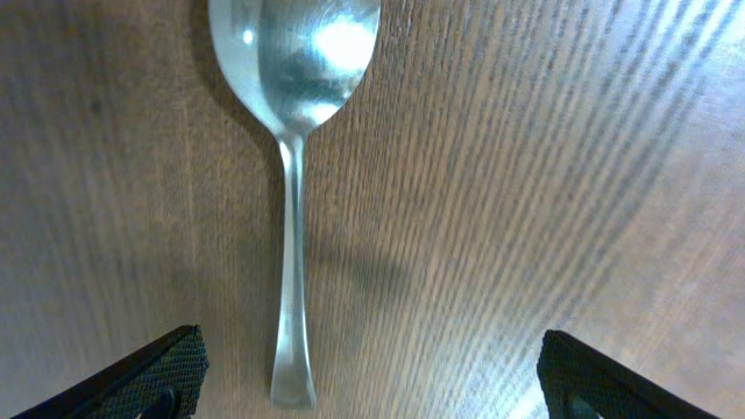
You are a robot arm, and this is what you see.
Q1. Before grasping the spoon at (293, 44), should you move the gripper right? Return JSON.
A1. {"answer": false}

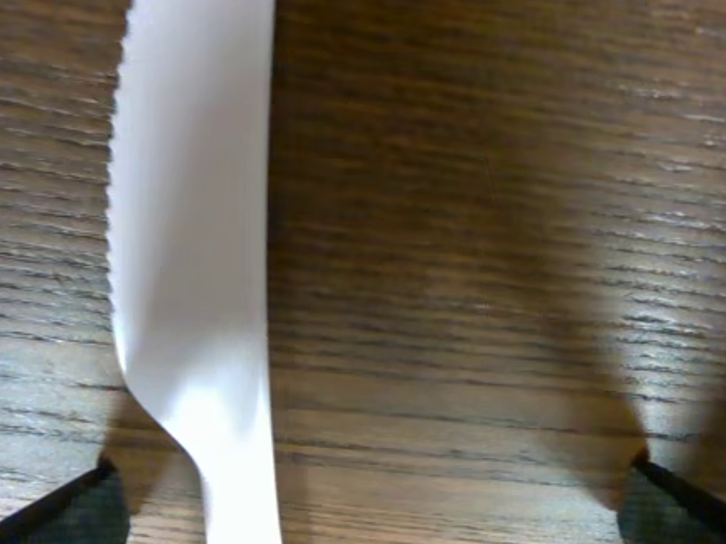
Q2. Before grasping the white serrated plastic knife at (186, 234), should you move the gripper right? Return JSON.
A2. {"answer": false}

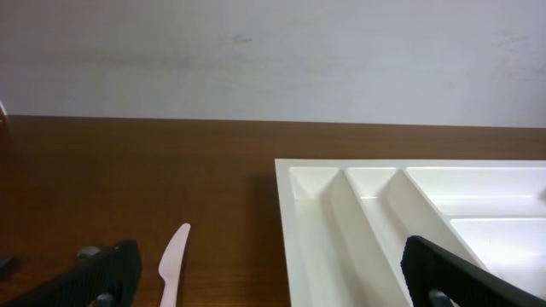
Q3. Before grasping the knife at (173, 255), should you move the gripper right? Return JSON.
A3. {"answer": false}

